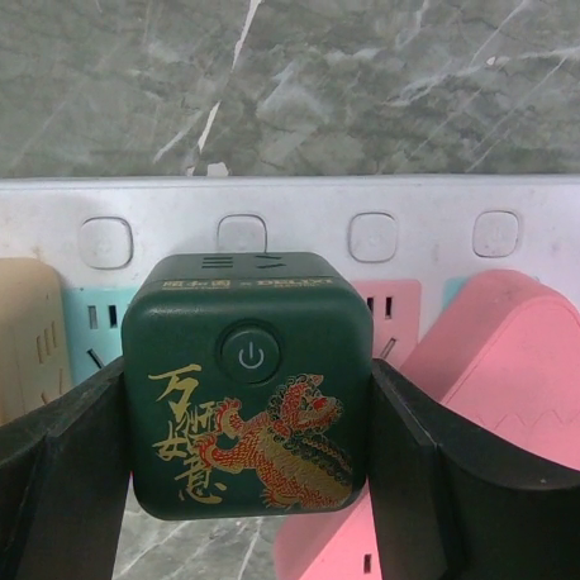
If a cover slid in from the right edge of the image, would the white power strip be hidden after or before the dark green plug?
before
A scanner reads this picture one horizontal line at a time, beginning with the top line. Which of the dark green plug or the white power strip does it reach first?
the white power strip
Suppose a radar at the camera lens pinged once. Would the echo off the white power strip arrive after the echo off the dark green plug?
yes
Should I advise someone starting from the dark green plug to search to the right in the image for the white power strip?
yes
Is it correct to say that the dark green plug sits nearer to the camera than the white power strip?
yes
